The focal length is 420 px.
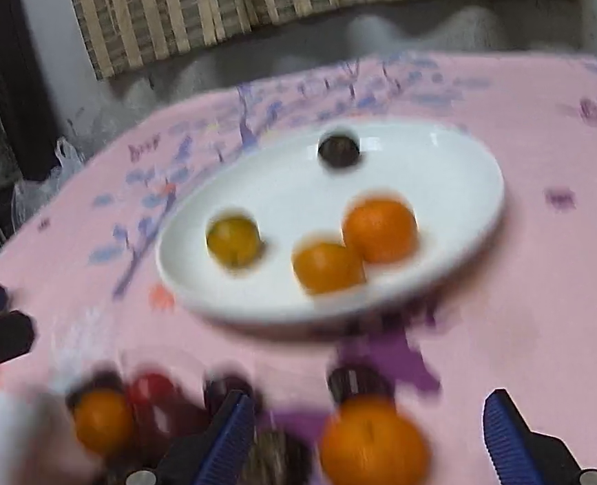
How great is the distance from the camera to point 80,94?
142.3 centimetres

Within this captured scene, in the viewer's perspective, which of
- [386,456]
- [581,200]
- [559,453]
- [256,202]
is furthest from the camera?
[256,202]

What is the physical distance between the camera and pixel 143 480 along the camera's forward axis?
7.2cm

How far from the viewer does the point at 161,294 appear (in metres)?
0.312

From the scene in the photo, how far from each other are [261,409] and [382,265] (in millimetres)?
111

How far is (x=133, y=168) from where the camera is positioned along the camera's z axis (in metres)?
0.571

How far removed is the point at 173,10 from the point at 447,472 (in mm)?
1154

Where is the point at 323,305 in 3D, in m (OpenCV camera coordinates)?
(0.012, 0.030, 0.203)

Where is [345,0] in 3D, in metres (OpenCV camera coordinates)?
(0.090, -0.601, 0.921)

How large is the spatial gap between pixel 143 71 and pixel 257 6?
1.765 ft

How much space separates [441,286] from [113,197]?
433mm

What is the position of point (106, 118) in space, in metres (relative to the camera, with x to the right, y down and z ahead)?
(-0.632, -0.408, 1.240)

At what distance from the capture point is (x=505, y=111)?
41.2 cm

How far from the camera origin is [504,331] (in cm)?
19.5

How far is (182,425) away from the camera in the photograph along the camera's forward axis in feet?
0.574

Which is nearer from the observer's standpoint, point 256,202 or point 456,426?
point 456,426

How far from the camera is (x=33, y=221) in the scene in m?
0.552

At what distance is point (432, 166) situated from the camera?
33.2 cm

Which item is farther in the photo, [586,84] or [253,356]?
[586,84]

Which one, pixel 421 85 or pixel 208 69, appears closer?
pixel 421 85

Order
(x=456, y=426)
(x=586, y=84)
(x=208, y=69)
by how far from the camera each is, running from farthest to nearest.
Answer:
(x=208, y=69) > (x=586, y=84) > (x=456, y=426)

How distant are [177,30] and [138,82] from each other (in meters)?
0.392

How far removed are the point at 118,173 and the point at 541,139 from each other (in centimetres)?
54.0
